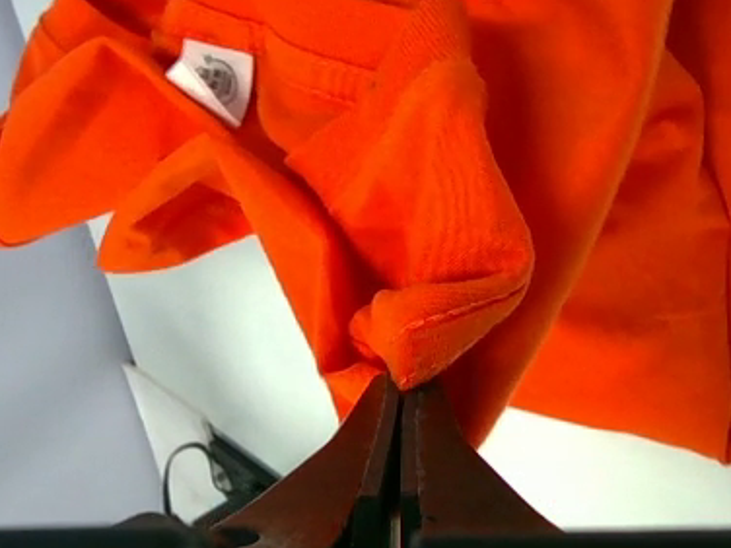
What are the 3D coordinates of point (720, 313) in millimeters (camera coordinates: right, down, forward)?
(114, 13, 236)

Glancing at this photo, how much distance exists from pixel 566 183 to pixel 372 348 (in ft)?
0.196

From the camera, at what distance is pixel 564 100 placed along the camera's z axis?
6.82 inches

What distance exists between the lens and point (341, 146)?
0.574ft

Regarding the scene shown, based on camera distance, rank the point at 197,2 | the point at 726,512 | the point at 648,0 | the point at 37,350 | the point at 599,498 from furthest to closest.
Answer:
the point at 37,350 → the point at 599,498 → the point at 726,512 → the point at 197,2 → the point at 648,0

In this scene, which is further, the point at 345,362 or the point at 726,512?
the point at 726,512

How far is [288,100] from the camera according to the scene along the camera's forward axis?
0.710 feet

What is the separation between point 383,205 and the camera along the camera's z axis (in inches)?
6.27

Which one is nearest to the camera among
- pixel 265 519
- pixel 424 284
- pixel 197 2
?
pixel 265 519

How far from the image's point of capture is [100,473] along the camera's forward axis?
0.862 meters

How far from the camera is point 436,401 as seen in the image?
0.409ft

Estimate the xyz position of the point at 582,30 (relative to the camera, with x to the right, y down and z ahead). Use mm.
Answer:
(50, -57, 175)

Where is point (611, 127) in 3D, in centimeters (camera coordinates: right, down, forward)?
(5.5, -3.3, 16.8)

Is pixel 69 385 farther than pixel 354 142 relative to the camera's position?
Yes

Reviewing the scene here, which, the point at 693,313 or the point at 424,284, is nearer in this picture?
the point at 424,284

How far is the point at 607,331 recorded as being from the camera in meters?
0.254

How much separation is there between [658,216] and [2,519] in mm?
783

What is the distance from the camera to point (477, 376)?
0.145 m

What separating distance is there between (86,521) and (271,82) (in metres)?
0.776

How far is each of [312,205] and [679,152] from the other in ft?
0.369

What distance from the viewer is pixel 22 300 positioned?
0.766 metres

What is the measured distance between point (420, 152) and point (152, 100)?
13.4 cm

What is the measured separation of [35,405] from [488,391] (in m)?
0.751
